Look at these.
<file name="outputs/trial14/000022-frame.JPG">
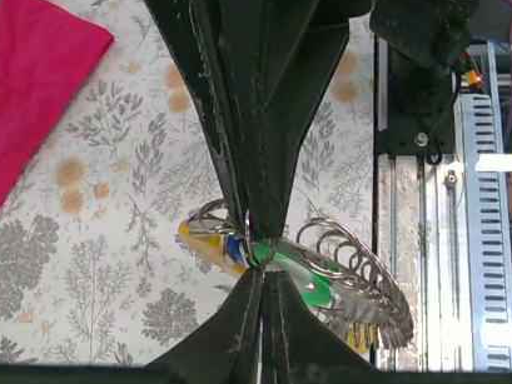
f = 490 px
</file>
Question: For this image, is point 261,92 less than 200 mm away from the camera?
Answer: Yes

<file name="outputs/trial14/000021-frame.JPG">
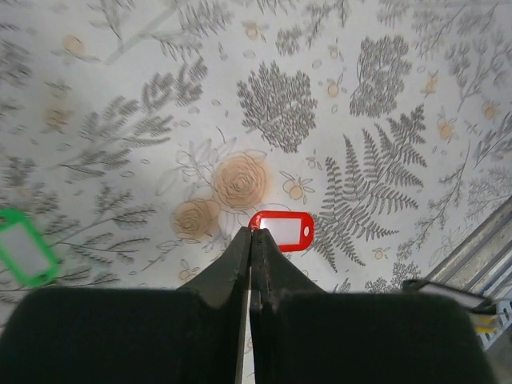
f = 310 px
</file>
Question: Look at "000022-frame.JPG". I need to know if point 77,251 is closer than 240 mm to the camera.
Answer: No

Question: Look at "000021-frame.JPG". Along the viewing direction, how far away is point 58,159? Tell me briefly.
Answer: The distance between the lens and point 58,159 is 177 mm.

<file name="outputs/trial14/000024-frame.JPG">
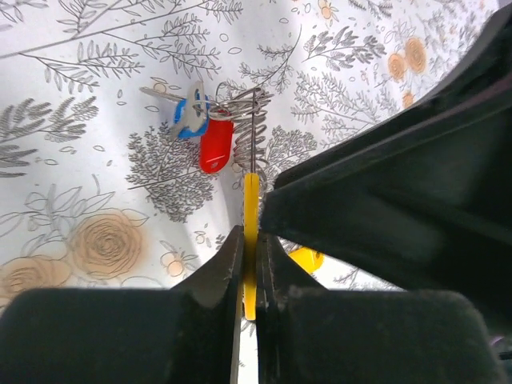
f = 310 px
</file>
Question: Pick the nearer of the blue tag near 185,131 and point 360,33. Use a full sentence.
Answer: Of the blue tag near 185,131 and point 360,33, the camera is closer to the blue tag near 185,131.

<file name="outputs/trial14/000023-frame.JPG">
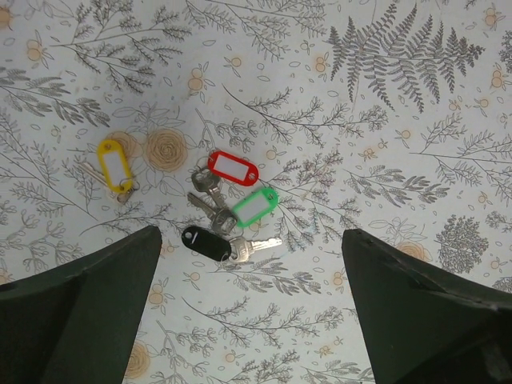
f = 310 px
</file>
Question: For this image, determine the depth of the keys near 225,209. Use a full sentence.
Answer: The estimated depth of the keys near 225,209 from the camera is 289 mm.

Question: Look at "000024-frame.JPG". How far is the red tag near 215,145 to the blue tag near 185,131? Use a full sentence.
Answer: The estimated distance from the blue tag near 185,131 to the red tag near 215,145 is 21 mm.

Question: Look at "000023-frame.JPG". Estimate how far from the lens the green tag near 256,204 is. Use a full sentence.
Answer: The green tag near 256,204 has a depth from the camera of 291 mm.

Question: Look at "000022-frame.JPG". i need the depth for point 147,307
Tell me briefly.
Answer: Point 147,307 sits 522 mm from the camera.

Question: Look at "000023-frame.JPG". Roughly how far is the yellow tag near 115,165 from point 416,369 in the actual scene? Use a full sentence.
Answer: The distance separating the yellow tag near 115,165 and point 416,369 is roughly 267 mm.

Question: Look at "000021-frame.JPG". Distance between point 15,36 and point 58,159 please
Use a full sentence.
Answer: The vector from point 15,36 to point 58,159 has a length of 66 mm.

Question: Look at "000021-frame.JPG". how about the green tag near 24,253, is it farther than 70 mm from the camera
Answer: Yes

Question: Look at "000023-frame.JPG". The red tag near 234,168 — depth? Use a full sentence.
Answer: The red tag near 234,168 appears at a camera distance of 286 mm.

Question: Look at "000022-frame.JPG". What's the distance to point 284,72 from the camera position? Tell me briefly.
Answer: Point 284,72 sits 138 mm from the camera.

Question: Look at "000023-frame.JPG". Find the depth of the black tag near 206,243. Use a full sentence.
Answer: Looking through the camera, the black tag near 206,243 is about 288 mm away.

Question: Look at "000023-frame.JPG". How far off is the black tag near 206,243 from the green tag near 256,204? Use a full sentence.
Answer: The black tag near 206,243 lies at a distance from the green tag near 256,204 of about 58 mm.

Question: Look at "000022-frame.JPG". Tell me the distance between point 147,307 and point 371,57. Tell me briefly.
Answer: The distance separating point 147,307 and point 371,57 is roughly 384 mm.

